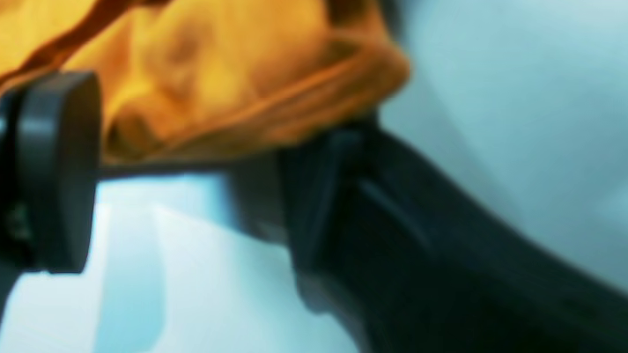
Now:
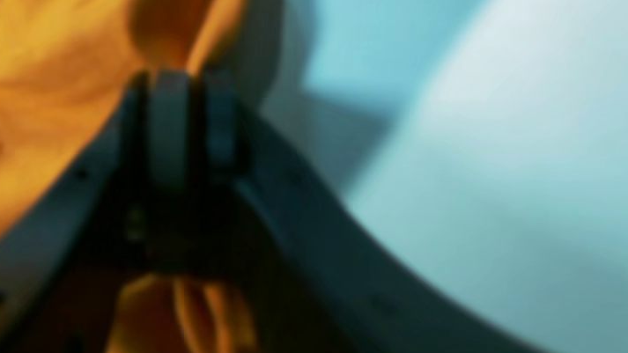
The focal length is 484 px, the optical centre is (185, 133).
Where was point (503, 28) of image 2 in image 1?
out of view
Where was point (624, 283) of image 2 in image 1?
out of view
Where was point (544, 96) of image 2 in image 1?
out of view
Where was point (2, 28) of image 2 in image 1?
out of view
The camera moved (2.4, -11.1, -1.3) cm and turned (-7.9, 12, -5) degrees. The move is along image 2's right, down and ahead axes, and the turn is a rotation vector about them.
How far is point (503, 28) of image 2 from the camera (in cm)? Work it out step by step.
In image 1: out of view, so can't triangulate
Depth by eye ~ 10.7 cm
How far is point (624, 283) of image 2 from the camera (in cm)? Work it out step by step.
In image 1: out of view, so can't triangulate
Depth by eye ~ 9.8 cm
